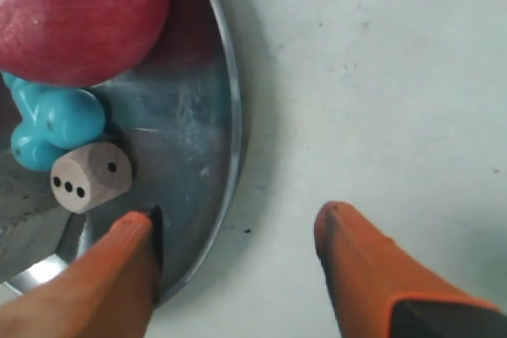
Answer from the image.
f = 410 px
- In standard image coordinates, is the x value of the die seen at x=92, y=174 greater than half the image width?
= no
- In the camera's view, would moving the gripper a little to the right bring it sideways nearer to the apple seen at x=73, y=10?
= no
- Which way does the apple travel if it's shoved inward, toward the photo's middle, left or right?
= right
